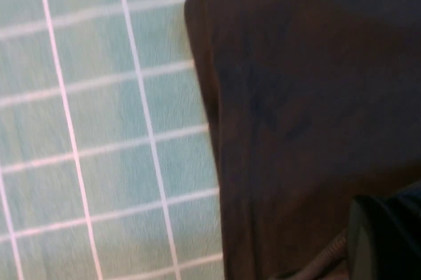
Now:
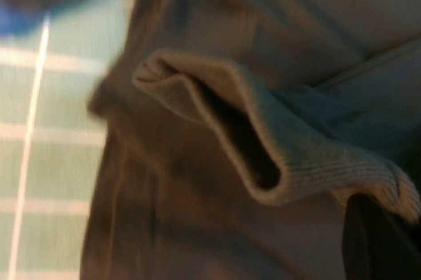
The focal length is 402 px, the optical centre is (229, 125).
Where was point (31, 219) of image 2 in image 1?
[140, 22]
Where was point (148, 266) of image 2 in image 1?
[244, 32]
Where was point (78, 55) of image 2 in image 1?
out of view
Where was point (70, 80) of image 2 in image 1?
out of view
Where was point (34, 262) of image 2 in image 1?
[152, 57]
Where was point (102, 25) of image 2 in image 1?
out of view
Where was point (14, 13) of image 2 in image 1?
out of view
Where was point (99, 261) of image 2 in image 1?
[202, 37]
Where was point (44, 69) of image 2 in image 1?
out of view
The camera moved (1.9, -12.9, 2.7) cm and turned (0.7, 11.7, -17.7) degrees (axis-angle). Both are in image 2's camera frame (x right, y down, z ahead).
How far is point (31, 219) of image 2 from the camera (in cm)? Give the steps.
In image 1: (140, 22)
Lens distortion: small
With the camera's turn undone = (140, 22) rotated by (-0.7, -11.7, 17.7) degrees = (89, -15)
Disparity in y = -15 − 219 = -234 px
Pixels from centre = -15 − 125 = -140 px
Depth = (focal length × move down − pixels from centre × move ahead) / disparity = (402 × (-12.9) − (-140) × 2.7) / (-234) = (-5185.8 − (-378)) / (-234) = -4807.8 / (-234) = 20.5 cm
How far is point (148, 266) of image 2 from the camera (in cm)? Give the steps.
In image 1: (244, 32)
Lens distortion: small
With the camera's turn undone = (244, 32) rotated by (-0.7, -11.7, 17.7) degrees = (190, 33)
Disparity in y = 33 − 266 = -233 px
Pixels from centre = 33 − 125 = -92 px
Depth = (focal length × move down − pixels from centre × move ahead) / disparity = (402 × (-12.9) − (-92) × 2.7) / (-233) = (-5185.8 − (-248.4)) / (-233) = -4937.4 / (-233) = 21.2 cm
